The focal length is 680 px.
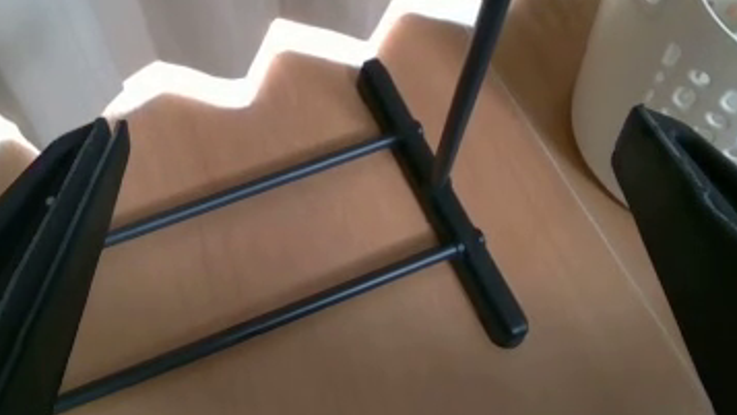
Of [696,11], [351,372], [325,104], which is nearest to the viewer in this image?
[696,11]

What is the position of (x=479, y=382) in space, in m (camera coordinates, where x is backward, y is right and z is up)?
(-0.754, 0.117, -0.187)

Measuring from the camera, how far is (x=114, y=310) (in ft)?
2.485

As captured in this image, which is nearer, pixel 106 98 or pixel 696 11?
pixel 696 11

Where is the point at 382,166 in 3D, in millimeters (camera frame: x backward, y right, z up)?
(-870, 16, 55)

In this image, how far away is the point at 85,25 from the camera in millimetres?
714

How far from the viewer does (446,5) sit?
99.5 centimetres

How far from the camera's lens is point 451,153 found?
74.6 centimetres

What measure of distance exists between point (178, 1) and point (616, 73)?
48.7 cm

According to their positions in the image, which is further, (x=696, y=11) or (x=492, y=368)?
(x=492, y=368)

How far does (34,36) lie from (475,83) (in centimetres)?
43.9

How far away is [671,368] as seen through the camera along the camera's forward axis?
0.777 metres

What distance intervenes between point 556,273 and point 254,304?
353mm

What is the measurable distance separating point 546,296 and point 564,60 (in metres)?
0.361

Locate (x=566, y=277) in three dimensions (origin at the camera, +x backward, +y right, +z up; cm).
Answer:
(-81.8, 22.8, -7.9)

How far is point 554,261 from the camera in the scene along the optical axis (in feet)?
2.713

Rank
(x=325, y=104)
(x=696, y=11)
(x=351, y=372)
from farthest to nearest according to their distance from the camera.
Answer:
1. (x=325, y=104)
2. (x=351, y=372)
3. (x=696, y=11)

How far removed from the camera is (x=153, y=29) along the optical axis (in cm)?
80.7

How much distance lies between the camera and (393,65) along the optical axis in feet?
3.114

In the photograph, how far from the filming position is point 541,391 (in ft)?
2.479

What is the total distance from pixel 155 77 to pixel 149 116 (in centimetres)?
5.3

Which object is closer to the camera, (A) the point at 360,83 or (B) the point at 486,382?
(B) the point at 486,382

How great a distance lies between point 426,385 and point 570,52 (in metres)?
0.527
